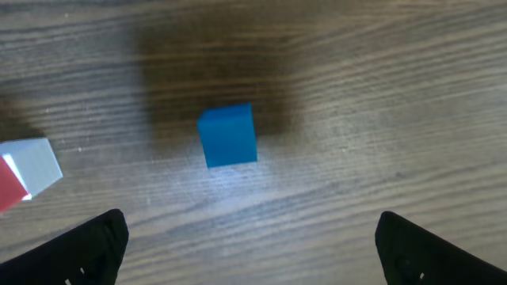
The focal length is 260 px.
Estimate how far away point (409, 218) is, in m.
0.178
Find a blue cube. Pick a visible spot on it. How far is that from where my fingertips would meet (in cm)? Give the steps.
Where the fingertips would meet: pixel (253, 224), depth ≈ 9.9 cm
Blue cube: pixel (228, 135), depth ≈ 12.5 cm
Ahead = object depth - fingertip depth = 12.5 - 9.9 = 2.6 cm
Right of the fingertips ≈ -1.2 cm
Down from the fingertips ≈ -3.5 cm
Straight-line distance = √(ahead² + right² + down²) = √(2.6² + (-1.2)² + (-3.5)²) = 4.5 cm
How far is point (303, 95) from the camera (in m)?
0.146
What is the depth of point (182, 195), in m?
0.167
